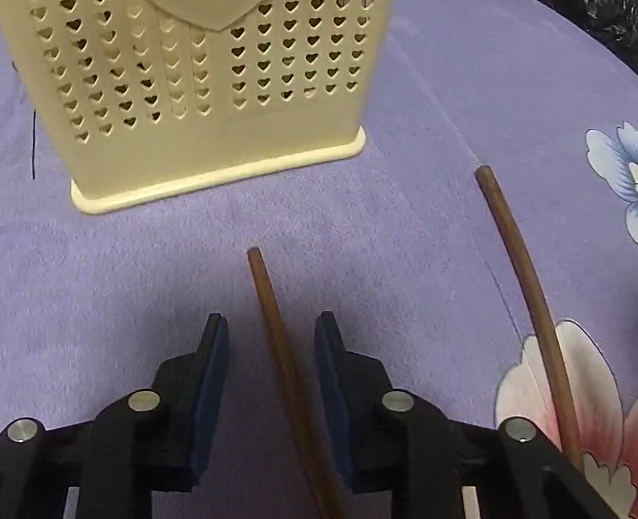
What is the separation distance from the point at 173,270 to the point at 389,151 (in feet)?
0.36

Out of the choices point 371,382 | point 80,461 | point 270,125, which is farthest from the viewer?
point 270,125

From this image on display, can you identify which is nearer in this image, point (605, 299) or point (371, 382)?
point (371, 382)

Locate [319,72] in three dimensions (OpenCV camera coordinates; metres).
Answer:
(0.001, -0.066, 0.136)

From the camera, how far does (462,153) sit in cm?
18.8

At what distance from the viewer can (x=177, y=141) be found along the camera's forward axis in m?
0.14

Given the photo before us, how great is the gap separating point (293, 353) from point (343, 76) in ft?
0.33

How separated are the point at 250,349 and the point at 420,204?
0.09m

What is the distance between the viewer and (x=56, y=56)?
8.9 centimetres

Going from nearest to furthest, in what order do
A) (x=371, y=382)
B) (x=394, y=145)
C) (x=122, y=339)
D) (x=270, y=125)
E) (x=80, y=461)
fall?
(x=80, y=461) < (x=371, y=382) < (x=122, y=339) < (x=270, y=125) < (x=394, y=145)

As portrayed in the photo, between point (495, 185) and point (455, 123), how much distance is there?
47 millimetres

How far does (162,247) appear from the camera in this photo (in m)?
0.14

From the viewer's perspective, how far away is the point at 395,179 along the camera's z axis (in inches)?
6.84

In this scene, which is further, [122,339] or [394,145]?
[394,145]

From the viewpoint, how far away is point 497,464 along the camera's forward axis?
0.07 m

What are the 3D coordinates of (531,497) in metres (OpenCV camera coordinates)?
(0.038, 0.042, 0.056)

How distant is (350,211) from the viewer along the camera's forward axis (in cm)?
16.2

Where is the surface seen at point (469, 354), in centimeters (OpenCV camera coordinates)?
(5.3, 3.4, 13.5)

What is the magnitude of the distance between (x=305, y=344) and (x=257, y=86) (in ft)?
0.29

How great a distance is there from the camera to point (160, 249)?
14.2 cm

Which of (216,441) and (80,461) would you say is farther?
(216,441)

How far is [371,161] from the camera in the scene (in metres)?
0.18

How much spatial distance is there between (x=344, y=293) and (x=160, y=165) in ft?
0.28
